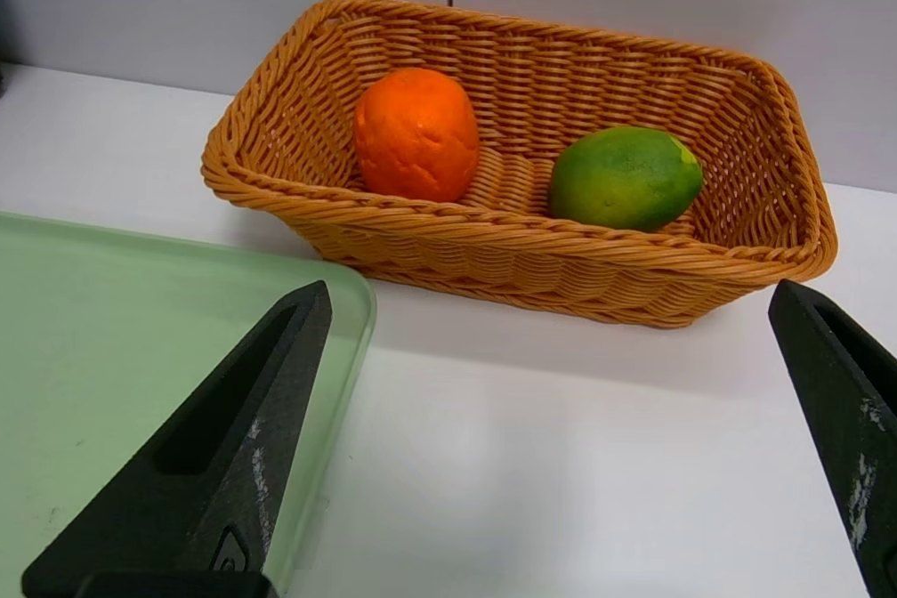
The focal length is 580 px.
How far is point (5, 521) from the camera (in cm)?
24.1
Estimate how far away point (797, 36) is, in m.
0.366
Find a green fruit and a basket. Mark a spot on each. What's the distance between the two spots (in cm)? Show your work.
Green fruit: at (626, 183), depth ~ 31.1 cm
Basket: at (562, 81), depth ~ 38.0 cm
Offset across the image ~ 8.8 cm
Depth offset = 38.0 - 31.1 = 6.9 cm
Straight-line distance = sqrt(offset across the image**2 + depth offset**2) = sqrt(8.8**2 + 6.9**2) = 11.2 cm
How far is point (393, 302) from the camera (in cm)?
34.3
